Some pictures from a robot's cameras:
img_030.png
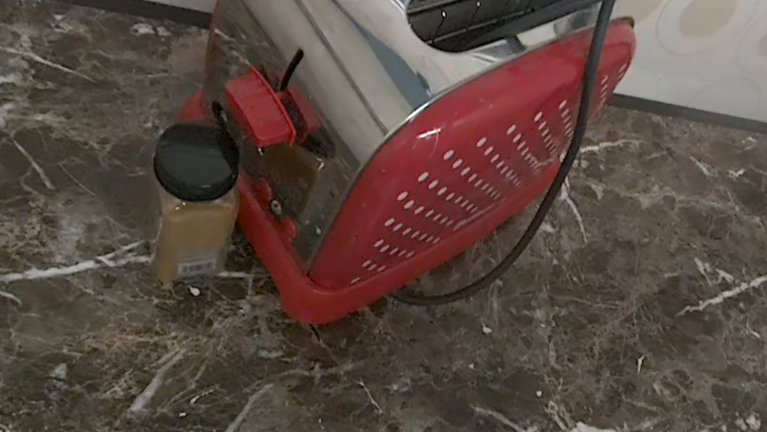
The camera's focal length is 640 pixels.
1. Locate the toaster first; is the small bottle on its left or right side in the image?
Left.
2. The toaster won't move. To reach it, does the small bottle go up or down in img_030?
Up.
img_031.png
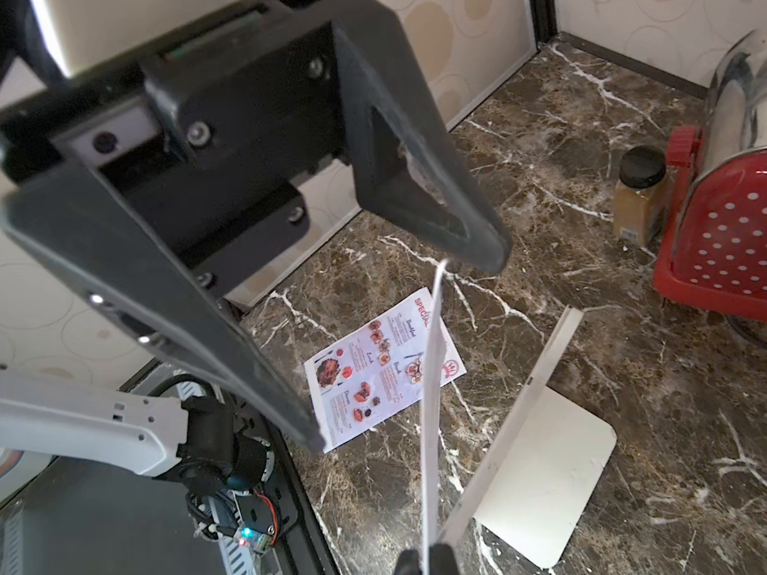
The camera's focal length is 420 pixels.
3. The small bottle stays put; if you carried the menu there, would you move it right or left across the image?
Right.
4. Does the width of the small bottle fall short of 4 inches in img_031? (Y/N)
Y.
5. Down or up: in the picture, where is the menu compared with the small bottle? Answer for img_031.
Down.
